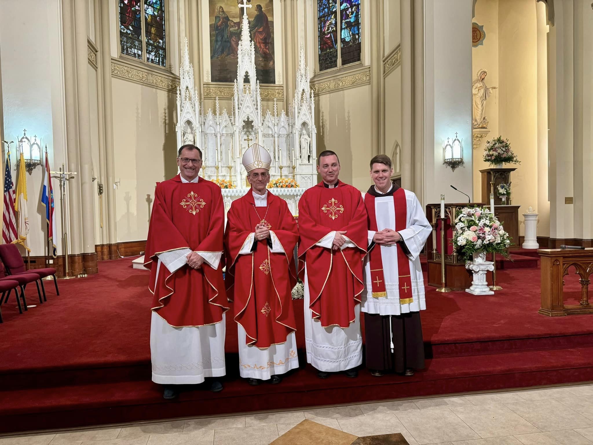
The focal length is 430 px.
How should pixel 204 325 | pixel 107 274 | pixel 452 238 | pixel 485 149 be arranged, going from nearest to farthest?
pixel 204 325 → pixel 452 238 → pixel 107 274 → pixel 485 149

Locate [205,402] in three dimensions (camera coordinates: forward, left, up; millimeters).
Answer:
(3375, 709, -1399)

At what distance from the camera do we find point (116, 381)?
3.74 m

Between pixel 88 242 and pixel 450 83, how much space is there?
852 cm

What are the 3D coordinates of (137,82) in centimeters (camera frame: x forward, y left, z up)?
(1302, 478, 420)

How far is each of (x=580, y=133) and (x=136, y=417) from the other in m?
11.0

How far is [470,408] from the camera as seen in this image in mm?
3461

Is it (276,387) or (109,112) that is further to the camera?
(109,112)

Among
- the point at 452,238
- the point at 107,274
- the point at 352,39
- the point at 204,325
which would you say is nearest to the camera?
the point at 204,325

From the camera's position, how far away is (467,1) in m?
9.52

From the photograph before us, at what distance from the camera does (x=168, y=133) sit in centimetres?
1393

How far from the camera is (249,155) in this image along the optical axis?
3510 millimetres

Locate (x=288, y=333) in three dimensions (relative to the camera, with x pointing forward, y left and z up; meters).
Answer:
(3.54, 0.07, -0.90)

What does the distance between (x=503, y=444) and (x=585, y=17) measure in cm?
1081

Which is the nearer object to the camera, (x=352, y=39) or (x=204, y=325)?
(x=204, y=325)

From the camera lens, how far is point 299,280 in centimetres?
624

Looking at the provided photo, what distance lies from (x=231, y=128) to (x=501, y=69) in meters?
8.20

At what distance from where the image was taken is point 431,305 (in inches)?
224

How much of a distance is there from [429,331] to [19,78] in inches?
341

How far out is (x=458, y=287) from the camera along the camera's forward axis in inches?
266

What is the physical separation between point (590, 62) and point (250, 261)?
10.5 metres

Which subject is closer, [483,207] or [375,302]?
[375,302]

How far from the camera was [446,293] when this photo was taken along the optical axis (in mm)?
6500
